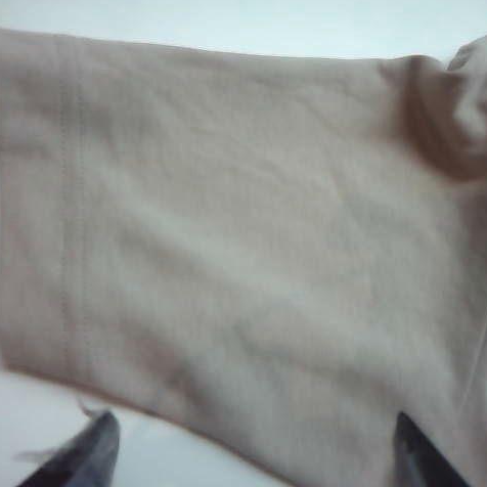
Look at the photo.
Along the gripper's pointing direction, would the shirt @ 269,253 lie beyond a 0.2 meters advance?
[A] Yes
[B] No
[B] No
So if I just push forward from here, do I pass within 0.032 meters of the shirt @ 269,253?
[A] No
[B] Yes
[B] Yes
